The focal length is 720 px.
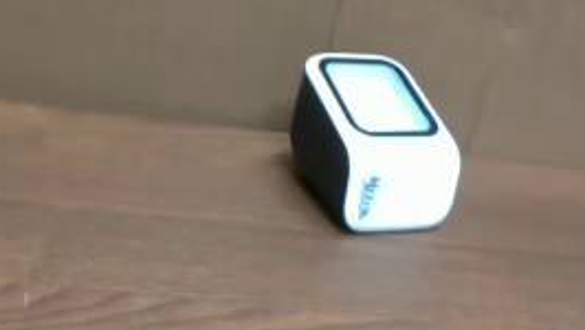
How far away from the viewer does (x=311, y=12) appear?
60.4cm

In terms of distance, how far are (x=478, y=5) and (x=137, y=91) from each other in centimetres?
28.9

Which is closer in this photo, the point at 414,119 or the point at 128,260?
the point at 128,260

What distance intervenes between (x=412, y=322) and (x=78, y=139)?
11.31 inches

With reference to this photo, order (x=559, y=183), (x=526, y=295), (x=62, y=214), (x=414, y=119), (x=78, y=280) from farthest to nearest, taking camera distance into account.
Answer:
1. (x=559, y=183)
2. (x=414, y=119)
3. (x=526, y=295)
4. (x=62, y=214)
5. (x=78, y=280)

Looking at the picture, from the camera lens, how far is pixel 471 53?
64.2 cm

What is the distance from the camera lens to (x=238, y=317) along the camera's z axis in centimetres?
39.3

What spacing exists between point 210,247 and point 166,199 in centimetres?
6.3

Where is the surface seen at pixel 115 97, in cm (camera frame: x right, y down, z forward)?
(-15.4, -5.8, 60.9)

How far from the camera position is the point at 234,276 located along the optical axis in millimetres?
429

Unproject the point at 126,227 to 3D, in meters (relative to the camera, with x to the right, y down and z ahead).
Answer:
(-0.107, 0.040, 0.450)

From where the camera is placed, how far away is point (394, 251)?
1.628ft

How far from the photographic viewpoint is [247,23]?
1.967 ft

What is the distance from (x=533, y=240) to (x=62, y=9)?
0.405 metres

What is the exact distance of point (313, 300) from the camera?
1.393ft

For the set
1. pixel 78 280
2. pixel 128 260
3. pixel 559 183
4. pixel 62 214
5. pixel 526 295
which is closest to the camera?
pixel 78 280

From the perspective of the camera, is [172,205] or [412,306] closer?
[412,306]

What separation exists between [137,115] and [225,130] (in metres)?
0.078

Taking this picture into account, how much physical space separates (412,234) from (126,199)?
0.665 feet

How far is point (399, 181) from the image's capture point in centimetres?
50.1

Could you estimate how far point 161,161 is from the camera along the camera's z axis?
0.545 meters

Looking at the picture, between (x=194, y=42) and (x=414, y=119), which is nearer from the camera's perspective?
(x=414, y=119)

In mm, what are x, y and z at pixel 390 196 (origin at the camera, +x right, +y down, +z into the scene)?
(64, 22, 503)
